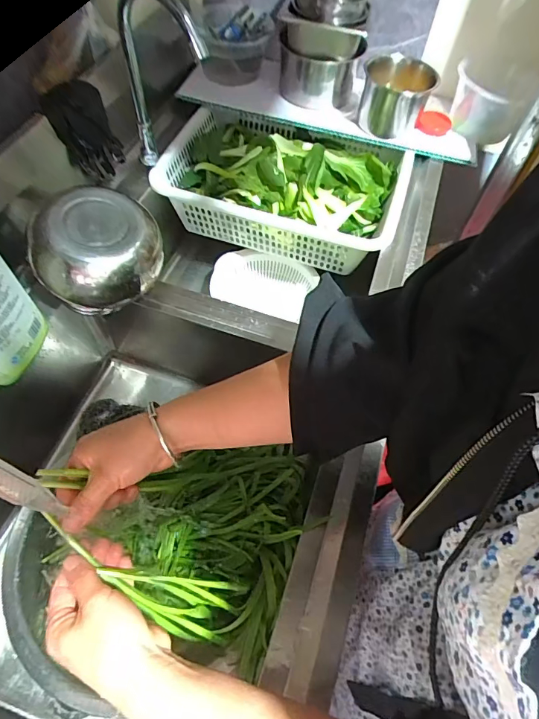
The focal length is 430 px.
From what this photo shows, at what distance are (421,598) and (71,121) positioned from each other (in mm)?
769

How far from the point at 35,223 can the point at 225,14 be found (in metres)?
0.861

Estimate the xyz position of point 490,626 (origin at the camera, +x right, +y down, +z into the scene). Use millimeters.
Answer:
(89, 107, 173)

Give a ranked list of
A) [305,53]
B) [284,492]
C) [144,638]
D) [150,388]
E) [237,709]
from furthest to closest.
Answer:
[305,53] → [150,388] → [284,492] → [144,638] → [237,709]

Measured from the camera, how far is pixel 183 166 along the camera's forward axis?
84.0 cm

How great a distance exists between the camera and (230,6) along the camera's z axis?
39.76 inches

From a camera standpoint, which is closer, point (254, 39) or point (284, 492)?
point (284, 492)

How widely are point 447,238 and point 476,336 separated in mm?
961

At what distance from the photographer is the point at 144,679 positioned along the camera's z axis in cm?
30.2

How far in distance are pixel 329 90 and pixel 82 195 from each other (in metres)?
0.617

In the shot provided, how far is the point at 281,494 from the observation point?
1.862 feet

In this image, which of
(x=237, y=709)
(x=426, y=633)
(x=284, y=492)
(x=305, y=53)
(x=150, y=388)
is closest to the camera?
(x=237, y=709)

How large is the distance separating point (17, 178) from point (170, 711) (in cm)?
116.7

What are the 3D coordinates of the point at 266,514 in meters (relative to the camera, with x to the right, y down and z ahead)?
(-0.004, 0.183, 0.510)

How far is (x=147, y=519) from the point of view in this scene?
0.545 metres

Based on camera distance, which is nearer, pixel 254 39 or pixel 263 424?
pixel 263 424

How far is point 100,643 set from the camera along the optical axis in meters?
0.317

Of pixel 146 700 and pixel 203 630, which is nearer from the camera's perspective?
pixel 146 700

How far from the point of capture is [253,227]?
789 millimetres

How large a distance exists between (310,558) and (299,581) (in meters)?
0.025

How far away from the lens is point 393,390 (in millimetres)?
326

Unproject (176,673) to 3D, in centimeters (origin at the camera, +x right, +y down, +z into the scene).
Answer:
(-6.6, 22.4, 30.8)

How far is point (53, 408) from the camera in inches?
29.99
